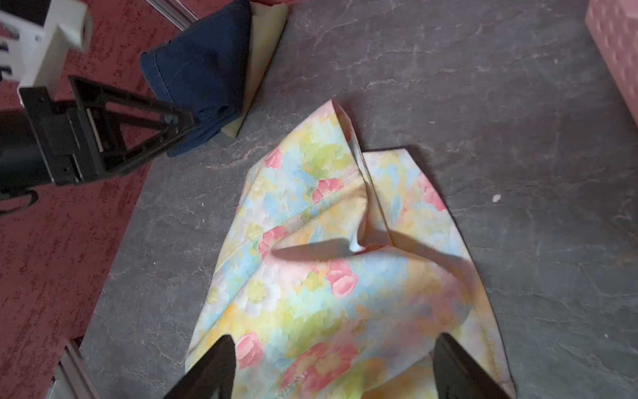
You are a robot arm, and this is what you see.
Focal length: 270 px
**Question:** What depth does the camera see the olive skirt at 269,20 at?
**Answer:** 46.2 centimetres.

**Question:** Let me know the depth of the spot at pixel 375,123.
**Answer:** 32.4 centimetres.

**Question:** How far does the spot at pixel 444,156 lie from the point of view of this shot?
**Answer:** 26.8 centimetres.

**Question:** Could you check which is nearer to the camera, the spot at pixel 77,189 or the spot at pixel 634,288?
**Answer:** The spot at pixel 634,288.

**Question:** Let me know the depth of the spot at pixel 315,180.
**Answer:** 31.9 centimetres.

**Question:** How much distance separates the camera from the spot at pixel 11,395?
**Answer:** 54.8 centimetres.

